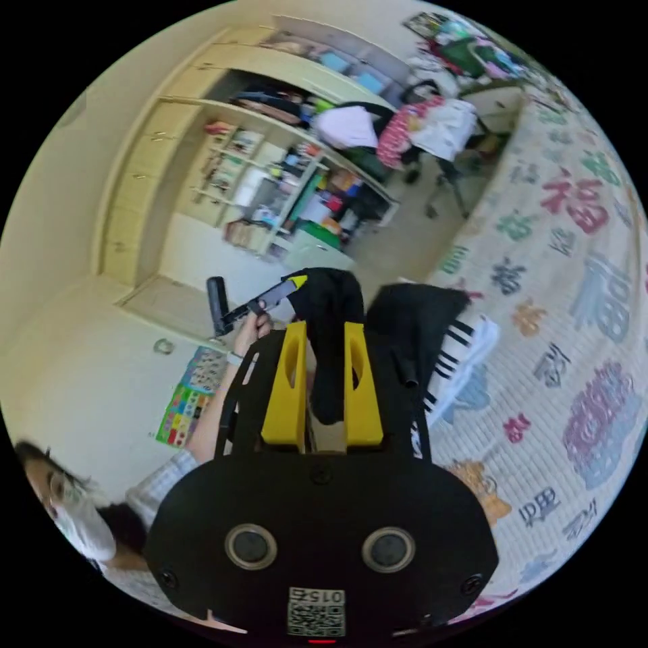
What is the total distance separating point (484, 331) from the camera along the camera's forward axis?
23.8cm

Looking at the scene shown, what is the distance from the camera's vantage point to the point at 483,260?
317 mm

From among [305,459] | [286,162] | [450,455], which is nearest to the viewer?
[305,459]

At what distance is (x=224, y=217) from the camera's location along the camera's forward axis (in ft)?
6.087

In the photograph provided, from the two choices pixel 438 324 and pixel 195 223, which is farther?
pixel 195 223

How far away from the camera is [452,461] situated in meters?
0.240

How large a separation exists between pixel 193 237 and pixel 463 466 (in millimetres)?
2916

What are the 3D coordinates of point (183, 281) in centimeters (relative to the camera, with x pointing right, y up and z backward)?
(-198.7, 68.7, -221.0)

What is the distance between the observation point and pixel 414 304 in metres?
0.301

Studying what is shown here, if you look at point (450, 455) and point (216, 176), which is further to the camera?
point (216, 176)

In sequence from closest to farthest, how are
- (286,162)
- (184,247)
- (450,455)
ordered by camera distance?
(450,455)
(286,162)
(184,247)

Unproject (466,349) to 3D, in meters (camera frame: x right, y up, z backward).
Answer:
(0.228, -0.031, -0.250)

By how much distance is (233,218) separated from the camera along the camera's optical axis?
6.180 ft

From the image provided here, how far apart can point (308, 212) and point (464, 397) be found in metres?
2.094

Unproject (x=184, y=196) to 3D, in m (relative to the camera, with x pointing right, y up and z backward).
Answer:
(-1.693, 1.612, -1.583)

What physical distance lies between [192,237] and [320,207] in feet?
5.435

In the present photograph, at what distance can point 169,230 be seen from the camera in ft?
5.863

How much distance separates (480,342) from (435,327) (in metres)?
0.086

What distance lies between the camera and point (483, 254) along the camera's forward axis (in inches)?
12.54

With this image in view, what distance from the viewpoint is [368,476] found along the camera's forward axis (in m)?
0.043

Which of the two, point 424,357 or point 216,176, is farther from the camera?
point 216,176

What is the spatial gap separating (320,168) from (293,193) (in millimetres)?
371
